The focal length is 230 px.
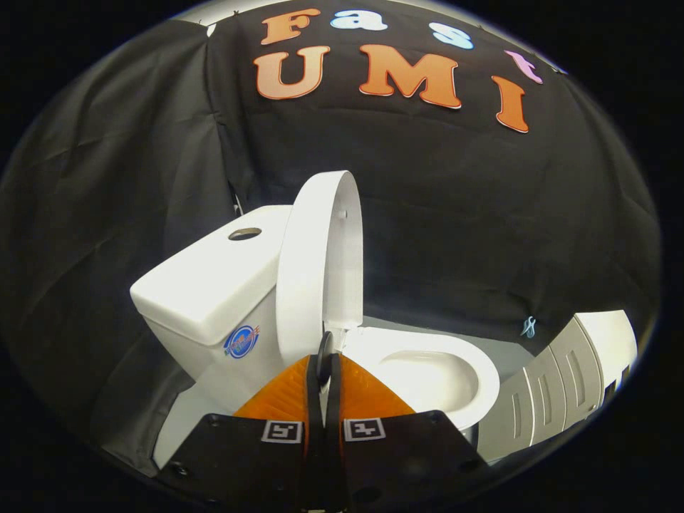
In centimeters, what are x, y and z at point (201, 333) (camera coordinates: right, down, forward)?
(-12.4, 7.9, 16.6)

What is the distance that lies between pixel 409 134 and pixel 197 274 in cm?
92.6

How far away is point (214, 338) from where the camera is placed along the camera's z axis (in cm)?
17.6

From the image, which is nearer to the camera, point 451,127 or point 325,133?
point 451,127

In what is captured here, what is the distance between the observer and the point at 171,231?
0.832 m

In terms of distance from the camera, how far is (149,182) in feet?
2.121

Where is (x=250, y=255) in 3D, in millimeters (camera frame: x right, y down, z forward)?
(-116, -2, 276)

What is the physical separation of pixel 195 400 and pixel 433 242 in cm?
136.8

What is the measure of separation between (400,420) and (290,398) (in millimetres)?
54

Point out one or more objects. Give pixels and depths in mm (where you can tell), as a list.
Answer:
- black cloth wall [467, 214]: 918 mm
- round blue sticker [241, 341]: 223 mm
- toilet lid [318, 263]
- seat [489, 385]: 410 mm
- grey slatted panel [553, 385]
- bowl [432, 377]: 558 mm

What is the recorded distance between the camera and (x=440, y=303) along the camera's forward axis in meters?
1.249

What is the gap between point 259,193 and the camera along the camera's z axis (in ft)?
3.730

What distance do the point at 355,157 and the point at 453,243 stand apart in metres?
0.641

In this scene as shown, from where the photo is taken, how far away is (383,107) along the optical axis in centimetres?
72.9

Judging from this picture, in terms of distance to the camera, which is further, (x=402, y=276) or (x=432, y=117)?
(x=402, y=276)

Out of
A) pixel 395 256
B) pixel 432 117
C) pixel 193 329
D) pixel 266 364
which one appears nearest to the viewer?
pixel 193 329

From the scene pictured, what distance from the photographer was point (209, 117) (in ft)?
2.635

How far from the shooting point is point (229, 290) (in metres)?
0.205
